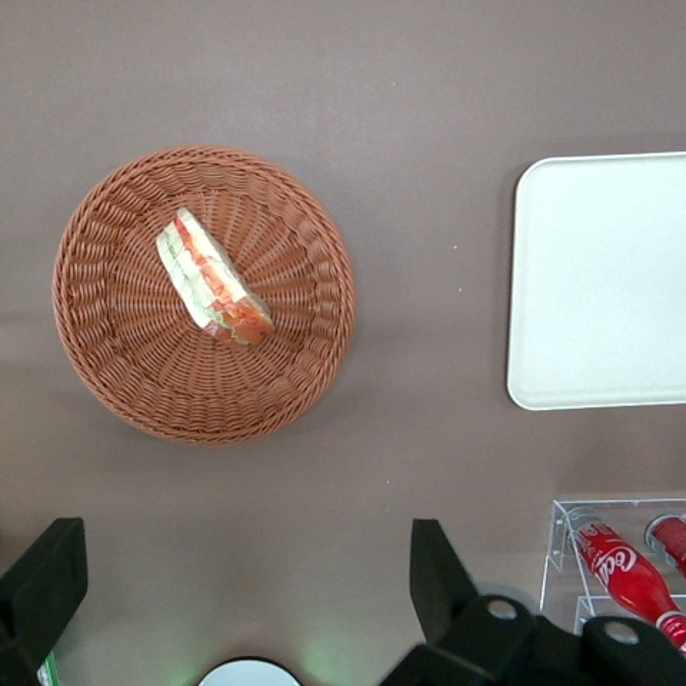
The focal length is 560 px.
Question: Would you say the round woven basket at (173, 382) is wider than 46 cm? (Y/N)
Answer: N

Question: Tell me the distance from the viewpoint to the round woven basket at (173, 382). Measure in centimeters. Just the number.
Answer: 60.2

